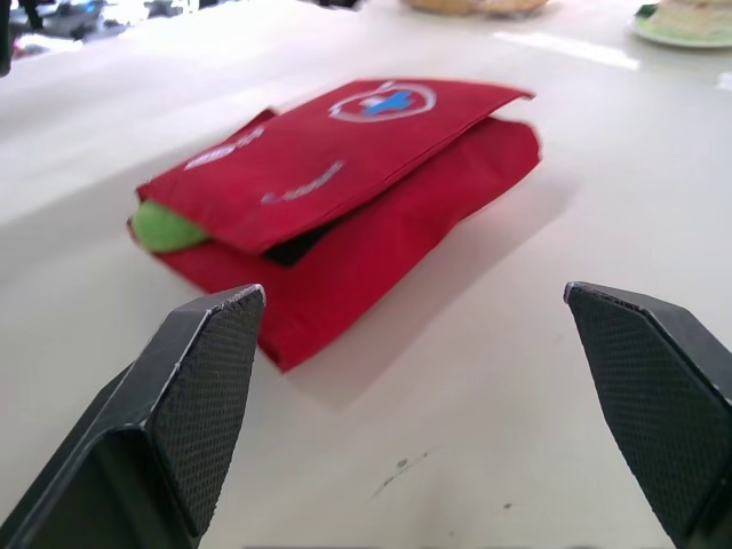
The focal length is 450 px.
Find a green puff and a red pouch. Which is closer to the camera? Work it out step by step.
Green puff: at (161, 229), depth: about 22.1 cm
Red pouch: at (328, 195), depth: about 19.3 cm
Comparison: 19.3 < 22.1
Closer to the camera: red pouch
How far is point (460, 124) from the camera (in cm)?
22.1
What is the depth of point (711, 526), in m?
0.06
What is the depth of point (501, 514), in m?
0.13
